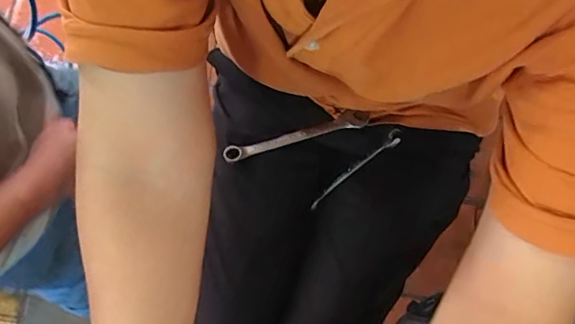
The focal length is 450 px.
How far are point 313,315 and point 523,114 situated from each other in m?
0.35

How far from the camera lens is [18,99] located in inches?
19.47

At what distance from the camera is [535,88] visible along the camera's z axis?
0.24 metres

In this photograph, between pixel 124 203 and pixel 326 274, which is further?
pixel 326 274

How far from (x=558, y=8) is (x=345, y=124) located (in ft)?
1.14

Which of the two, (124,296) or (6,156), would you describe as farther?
(6,156)

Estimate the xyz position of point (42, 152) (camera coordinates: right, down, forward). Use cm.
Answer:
(-28.8, -1.2, 53.3)

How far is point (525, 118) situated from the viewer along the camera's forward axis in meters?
0.25

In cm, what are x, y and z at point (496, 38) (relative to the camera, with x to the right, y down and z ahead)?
(10.7, -6.3, 23.2)

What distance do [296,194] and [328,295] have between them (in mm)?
129

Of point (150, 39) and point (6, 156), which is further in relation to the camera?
point (6, 156)

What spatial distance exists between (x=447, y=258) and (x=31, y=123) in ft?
2.22

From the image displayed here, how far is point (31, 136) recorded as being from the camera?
532mm

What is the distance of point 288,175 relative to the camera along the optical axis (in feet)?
1.90

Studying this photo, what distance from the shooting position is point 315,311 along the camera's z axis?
0.52m

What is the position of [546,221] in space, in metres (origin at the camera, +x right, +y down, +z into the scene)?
(0.141, 0.033, 0.247)

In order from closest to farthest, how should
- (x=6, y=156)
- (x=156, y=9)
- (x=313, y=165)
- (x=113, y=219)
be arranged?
(x=156, y=9) → (x=113, y=219) → (x=6, y=156) → (x=313, y=165)

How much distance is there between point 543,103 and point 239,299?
1.333ft

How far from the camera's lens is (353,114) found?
0.54 metres

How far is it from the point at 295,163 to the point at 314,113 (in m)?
0.07

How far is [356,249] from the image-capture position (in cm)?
54.0

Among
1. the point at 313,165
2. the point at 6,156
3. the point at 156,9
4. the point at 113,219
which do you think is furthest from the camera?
the point at 313,165

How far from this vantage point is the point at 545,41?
21.5cm
